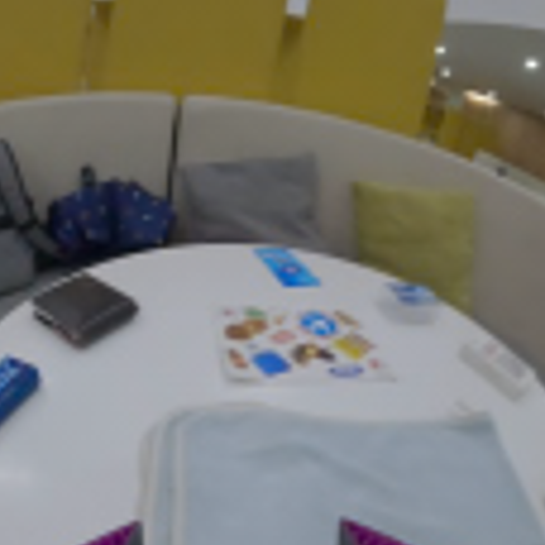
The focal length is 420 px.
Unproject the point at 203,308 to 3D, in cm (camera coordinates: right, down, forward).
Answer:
(-9.2, 4.6, 55.4)

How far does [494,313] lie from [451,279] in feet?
0.731

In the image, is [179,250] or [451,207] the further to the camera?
[451,207]

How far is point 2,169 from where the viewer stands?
0.910 metres

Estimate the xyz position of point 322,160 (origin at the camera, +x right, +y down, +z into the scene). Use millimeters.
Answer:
(165, -376, 1341)

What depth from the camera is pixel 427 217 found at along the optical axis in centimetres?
124.9

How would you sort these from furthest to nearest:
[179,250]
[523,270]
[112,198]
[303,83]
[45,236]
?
[303,83]
[523,270]
[112,198]
[45,236]
[179,250]

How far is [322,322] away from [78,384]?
33.3 cm

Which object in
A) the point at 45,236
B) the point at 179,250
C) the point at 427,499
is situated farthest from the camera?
the point at 45,236

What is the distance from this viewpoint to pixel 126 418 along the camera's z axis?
360 mm

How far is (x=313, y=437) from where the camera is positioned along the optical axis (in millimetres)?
381

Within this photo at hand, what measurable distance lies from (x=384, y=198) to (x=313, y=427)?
1022 millimetres

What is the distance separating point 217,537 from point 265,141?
47.77 inches

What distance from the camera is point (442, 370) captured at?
1.758 feet

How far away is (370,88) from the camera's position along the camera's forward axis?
1.449 m

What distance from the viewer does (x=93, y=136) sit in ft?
3.744

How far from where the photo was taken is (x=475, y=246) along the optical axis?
131.6 centimetres

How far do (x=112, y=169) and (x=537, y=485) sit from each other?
1296 millimetres

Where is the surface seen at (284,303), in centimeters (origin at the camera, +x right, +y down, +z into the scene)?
(1.7, 4.4, 60.5)

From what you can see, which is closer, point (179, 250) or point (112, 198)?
point (179, 250)

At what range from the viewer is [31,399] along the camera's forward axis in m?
0.352

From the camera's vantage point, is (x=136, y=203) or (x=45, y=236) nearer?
(x=45, y=236)

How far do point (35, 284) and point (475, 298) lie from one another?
1.362m
